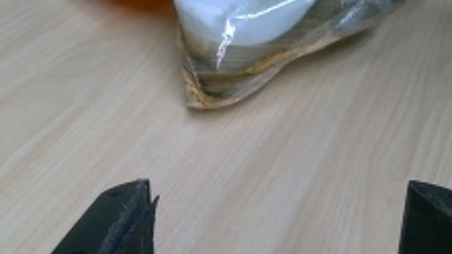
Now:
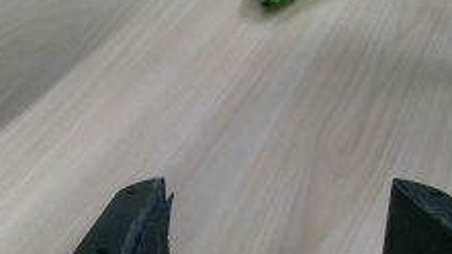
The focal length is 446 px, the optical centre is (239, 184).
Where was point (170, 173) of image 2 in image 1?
[231, 193]
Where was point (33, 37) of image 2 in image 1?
[90, 57]
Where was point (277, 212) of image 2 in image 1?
[336, 235]
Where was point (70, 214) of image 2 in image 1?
hidden
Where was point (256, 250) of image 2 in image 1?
out of view
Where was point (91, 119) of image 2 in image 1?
[150, 139]
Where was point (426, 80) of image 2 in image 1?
out of view
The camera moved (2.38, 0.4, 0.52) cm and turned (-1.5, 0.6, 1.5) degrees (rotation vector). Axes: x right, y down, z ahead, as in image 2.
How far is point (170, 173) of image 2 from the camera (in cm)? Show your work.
Same point in image 1: (231, 193)
Lens distortion: small
Without the rotation = (231, 193) rotated by (1.5, -0.6, -1.5) degrees = (226, 182)
Disparity in x = 226 - 170 = 56 px
Pixels from centre = 226 - 239 = -13 px
Depth = (focal length * move right - pixels from centre * move ahead) / disparity = (446 * 2.38 - (-13) * 0.52) / 56 = (1061.48 - (-6.76)) / 56 = 1068.24 / 56 = 19.1 cm
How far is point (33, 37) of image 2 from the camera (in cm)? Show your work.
Same point in image 1: (90, 57)
Lens distortion: small
Without the rotation = (90, 57) rotated by (1.5, -0.6, -1.5) degrees = (80, 48)
Disparity in x = 80 - 33 = 47 px
Pixels from centre = 80 - 239 = -159 px
Depth = (focal length * move right - pixels from centre * move ahead) / disparity = (446 * 2.38 - (-159) * 0.52) / 47 = (1061.48 - (-82.68)) / 47 = 1144.16 / 47 = 24.3 cm
